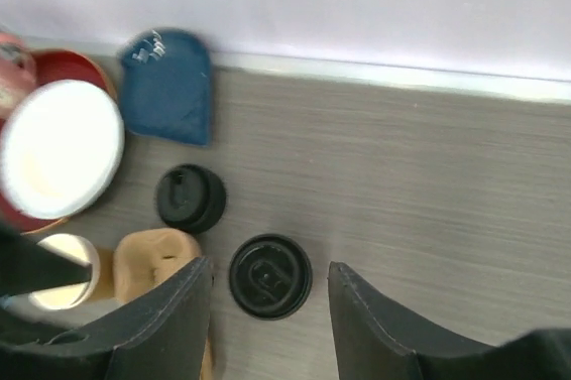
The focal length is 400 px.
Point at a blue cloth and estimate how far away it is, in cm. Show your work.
Pixel: (165, 94)
Endpoints: (165, 30), (165, 138)
Apparent size = 138 - 30 = 108 px
Real size ≈ 16.0 cm
Distance from the camera = focal length · real size / apparent size = 400 · 16.0 / 108 = 59.3 cm
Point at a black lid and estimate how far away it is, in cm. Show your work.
Pixel: (270, 270)
Endpoints: (270, 234), (270, 319)
Apparent size = 319 - 234 = 85 px
Real size ≈ 8.6 cm
Distance from the camera = focal length · real size / apparent size = 400 · 8.6 / 85 = 40.5 cm
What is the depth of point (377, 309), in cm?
9.5
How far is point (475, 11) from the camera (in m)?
0.404
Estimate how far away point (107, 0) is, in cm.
54.4
